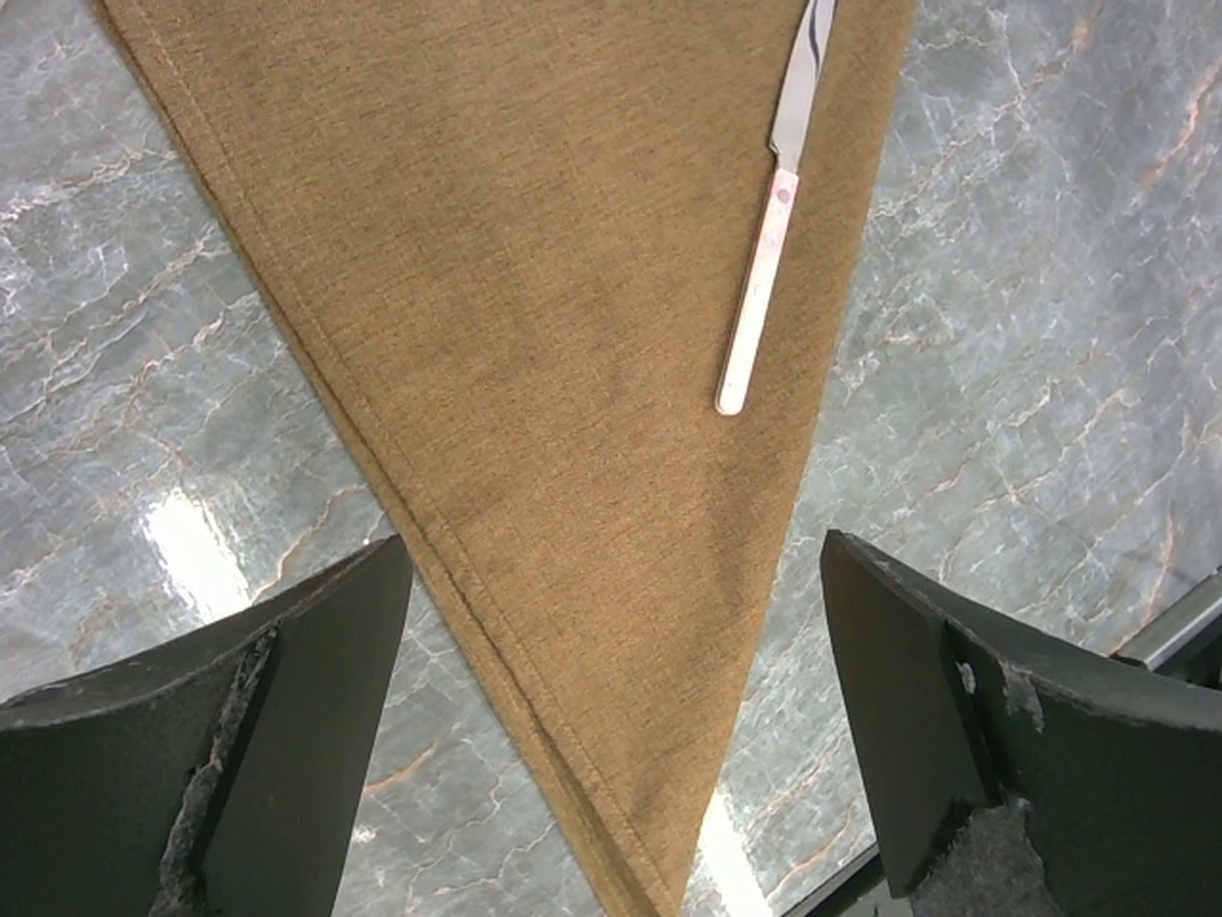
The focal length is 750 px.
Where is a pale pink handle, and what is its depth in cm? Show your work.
Location: (732, 392)
Opposite edges: (726, 415), (788, 172)
Size in pixels = sqrt((788 - 726)^2 + (415 - 172)^2) = 251 px
Real size ≈ 11.7 cm
Depth = focal length * real size / size in pixels = 750 * 11.7 / 251 = 35.0 cm
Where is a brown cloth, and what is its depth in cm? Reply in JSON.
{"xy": [489, 205], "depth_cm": 29.7}
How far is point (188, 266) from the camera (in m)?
0.259
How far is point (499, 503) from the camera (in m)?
0.308
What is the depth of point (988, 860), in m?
0.083
